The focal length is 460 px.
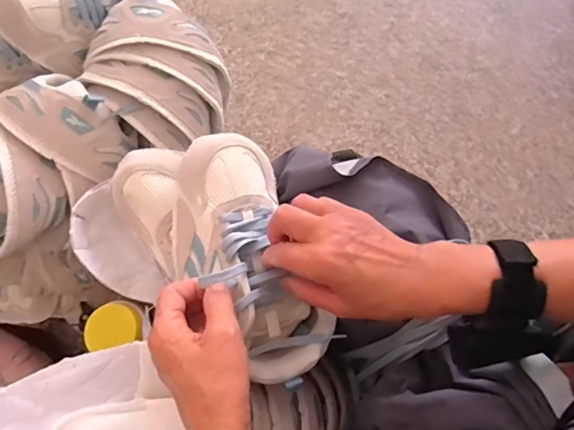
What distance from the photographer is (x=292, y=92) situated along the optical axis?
1.008 metres

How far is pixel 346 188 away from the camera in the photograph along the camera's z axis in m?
0.432

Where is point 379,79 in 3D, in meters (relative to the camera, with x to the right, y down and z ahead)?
(0.205, -0.300, 1.013)

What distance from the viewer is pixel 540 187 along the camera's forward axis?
911 millimetres

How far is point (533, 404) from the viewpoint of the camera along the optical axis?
34.3cm

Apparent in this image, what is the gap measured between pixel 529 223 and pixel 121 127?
30.05 inches

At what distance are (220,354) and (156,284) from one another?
0.208 m

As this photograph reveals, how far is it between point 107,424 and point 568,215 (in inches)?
34.44

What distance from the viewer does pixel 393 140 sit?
94.3 centimetres

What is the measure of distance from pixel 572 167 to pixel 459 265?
76.1cm

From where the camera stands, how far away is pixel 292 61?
103.6 cm

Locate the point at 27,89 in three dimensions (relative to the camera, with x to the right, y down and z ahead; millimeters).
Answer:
(-266, -129, 473)

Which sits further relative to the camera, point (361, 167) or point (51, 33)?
point (51, 33)

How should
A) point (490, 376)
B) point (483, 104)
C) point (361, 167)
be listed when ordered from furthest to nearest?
point (483, 104)
point (361, 167)
point (490, 376)

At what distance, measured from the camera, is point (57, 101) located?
0.470 m

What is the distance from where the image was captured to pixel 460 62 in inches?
39.92

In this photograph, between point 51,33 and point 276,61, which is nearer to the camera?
point 51,33

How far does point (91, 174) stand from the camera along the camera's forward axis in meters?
0.496

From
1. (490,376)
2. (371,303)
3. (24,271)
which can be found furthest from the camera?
(24,271)

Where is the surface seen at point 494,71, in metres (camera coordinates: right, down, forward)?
(0.458, -0.317, 1.005)

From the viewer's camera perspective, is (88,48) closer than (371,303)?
No

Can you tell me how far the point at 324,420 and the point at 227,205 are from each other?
26.7 centimetres

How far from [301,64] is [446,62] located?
12.72 inches
